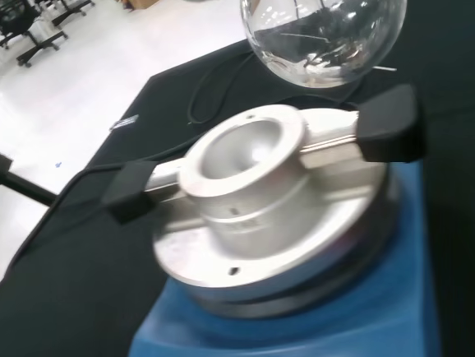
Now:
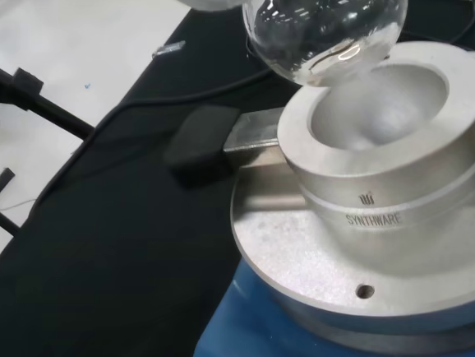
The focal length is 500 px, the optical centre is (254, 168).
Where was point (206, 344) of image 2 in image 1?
[140, 336]
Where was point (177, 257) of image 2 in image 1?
[130, 292]
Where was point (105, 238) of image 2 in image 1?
[70, 287]
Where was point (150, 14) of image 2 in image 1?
[117, 91]
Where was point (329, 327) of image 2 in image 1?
[221, 306]
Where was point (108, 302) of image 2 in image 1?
[72, 337]
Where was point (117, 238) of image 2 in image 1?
[80, 285]
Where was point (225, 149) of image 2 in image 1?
[146, 190]
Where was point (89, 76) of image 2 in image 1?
[59, 155]
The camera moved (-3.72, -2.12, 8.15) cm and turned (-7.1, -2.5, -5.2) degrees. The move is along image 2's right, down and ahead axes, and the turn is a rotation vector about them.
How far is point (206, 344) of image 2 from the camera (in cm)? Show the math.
In image 1: (140, 336)
Lens distortion: small
Without the rotation = (140, 336) rotated by (7.1, 2.5, 5.2) degrees = (155, 259)
Parallax in y = 259 - 344 = -85 px
Pixels from centre = 259 - 168 = 91 px
Depth = (focal length * move down - pixels from centre * move ahead) / parallax = (500 * (-2.12) - 91 * 8.15) / (-85) = (-1060 - 741.65) / (-85) = -1801.65 / (-85) = 21.2 cm
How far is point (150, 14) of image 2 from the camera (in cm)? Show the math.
In image 1: (117, 91)
Lens distortion: small
Without the rotation = (117, 91) rotated by (7.1, 2.5, 5.2) degrees = (147, 16)
Parallax in x = 147 - 150 = -3 px, too small to triangulate
Estimated depth ~ 341.4 cm
